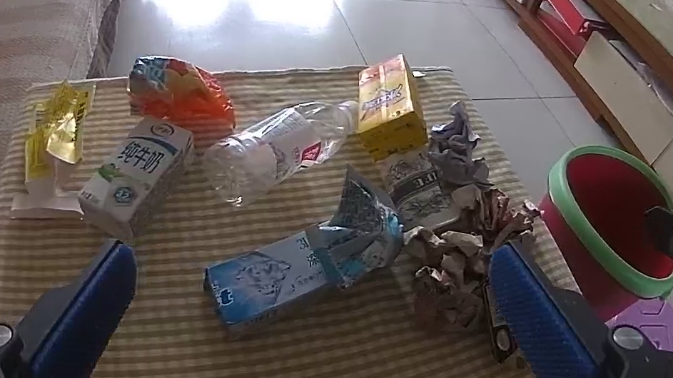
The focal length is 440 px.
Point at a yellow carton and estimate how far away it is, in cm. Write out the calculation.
Position in the image: (390, 124)
Opposite edges: (359, 116), (419, 99)
Apparent size = sqrt((419 - 359)**2 + (116 - 99)**2) = 62 px
True size ~ 5.9 cm
Depth = focal length * true size / apparent size = 440 * 5.9 / 62 = 41.9 cm
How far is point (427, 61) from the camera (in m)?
1.41
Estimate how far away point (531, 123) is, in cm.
126.6
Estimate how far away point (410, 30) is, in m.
1.53
